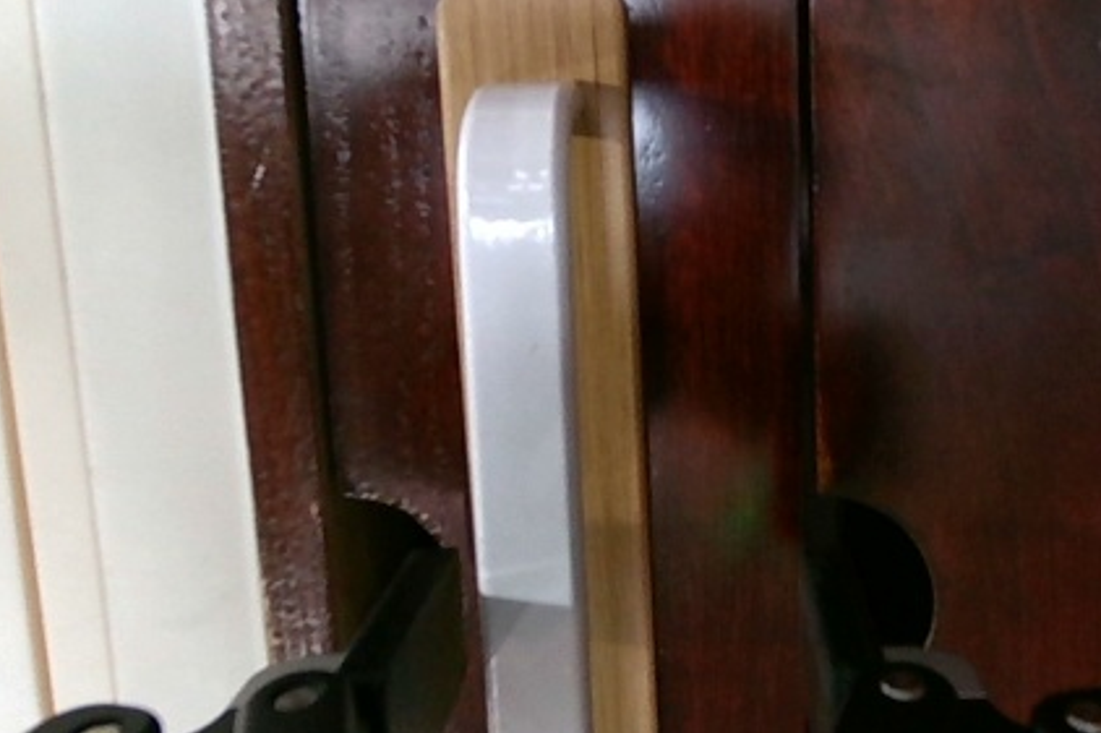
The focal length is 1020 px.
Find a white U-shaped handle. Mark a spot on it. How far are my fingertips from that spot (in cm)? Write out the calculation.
Where the fingertips would meet: pixel (616, 542), depth ≈ 16.3 cm
White U-shaped handle: pixel (517, 126), depth ≈ 13.3 cm
Ahead = object depth - fingertip depth = 13.3 - 16.3 = -3.0 cm
Right of the fingertips ≈ -1.1 cm
Down from the fingertips ≈ -6.4 cm
Total distance = sqrt(ahead^2 + right^2 + down^2) = sqrt((-3.0)^2 + (-1.1)^2 + (-6.4)^2) = 7.2 cm
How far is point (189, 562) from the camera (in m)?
0.175
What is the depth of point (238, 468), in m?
0.172
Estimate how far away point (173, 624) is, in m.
0.177
